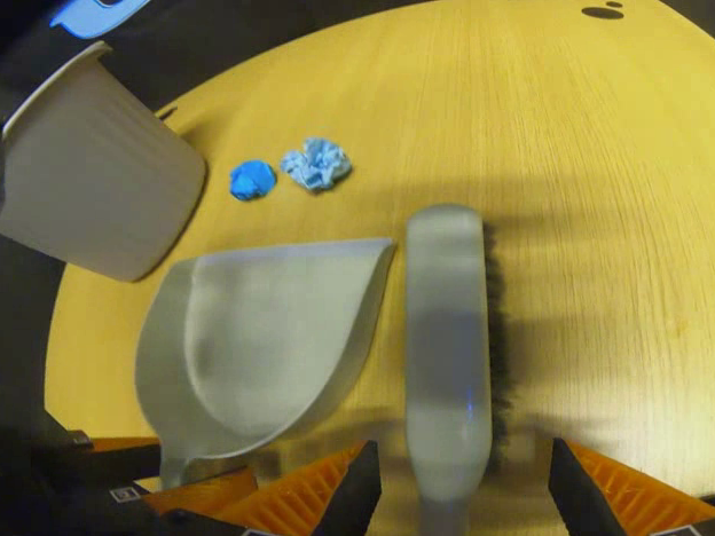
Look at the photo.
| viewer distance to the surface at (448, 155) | 24.9 centimeters. |
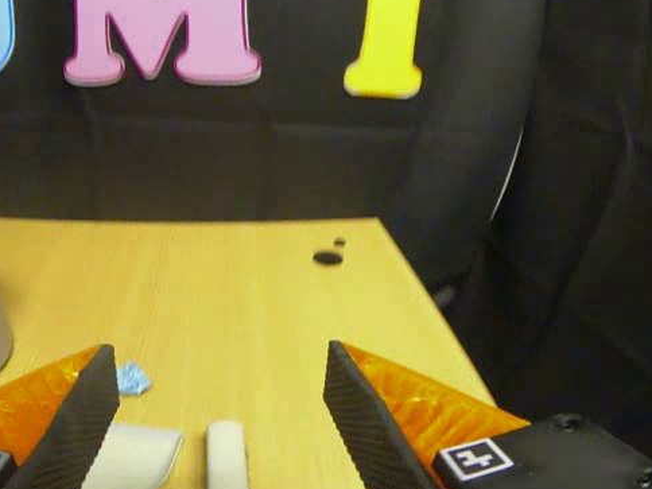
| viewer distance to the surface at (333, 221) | 94.4 centimeters. |
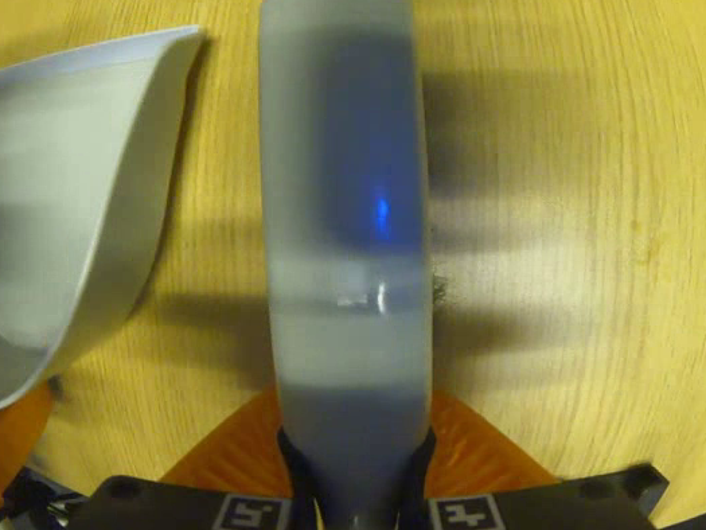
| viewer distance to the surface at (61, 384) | 17.2 centimeters. |
